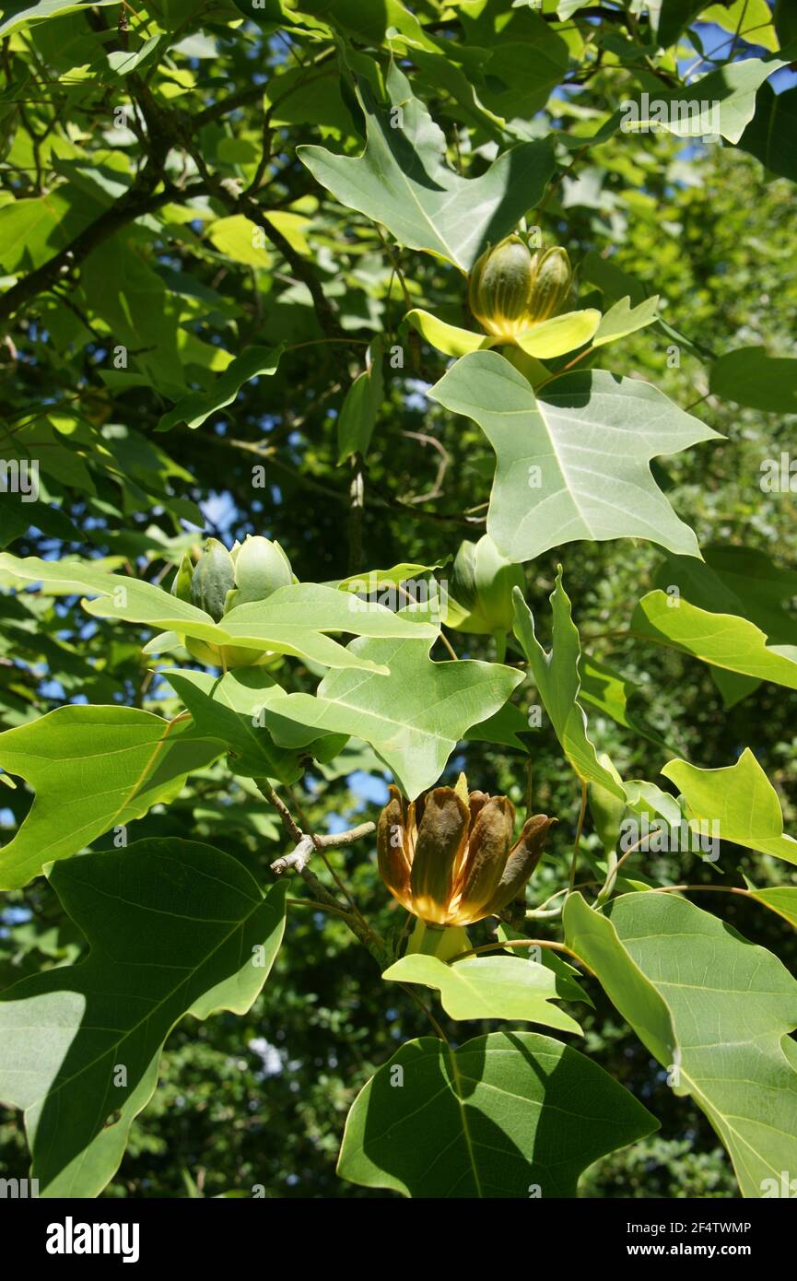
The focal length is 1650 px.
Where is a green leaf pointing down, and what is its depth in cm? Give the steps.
Location: (487, 1120)
Edge pixels: (344, 1135), (649, 1112)
Apparent span = √((649 - 344)² + (1135 - 1112)²) = 306 px
Physical span ≈ 11.0 cm
Depth = focal length · physical span / apparent span = 1650 · 11.0 / 306 = 59.3 cm
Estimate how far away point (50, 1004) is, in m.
0.584
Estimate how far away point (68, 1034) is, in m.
0.579
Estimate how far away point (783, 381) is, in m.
0.802
